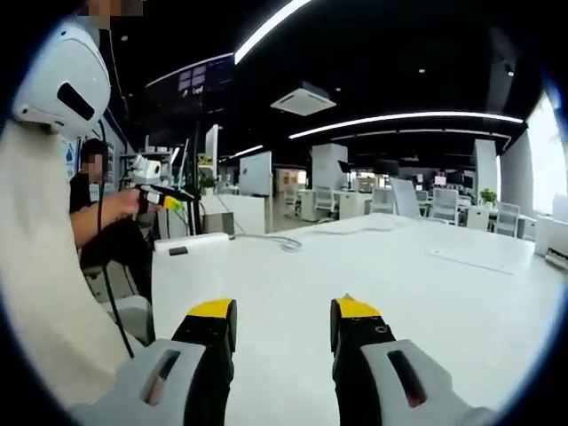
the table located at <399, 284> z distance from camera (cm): 26.8
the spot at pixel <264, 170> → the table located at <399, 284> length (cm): 237.9
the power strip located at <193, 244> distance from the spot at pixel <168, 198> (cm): 15.2
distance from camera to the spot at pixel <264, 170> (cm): 248.4
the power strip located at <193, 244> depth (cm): 47.5
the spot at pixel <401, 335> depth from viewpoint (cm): 15.3
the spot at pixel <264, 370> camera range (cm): 12.8
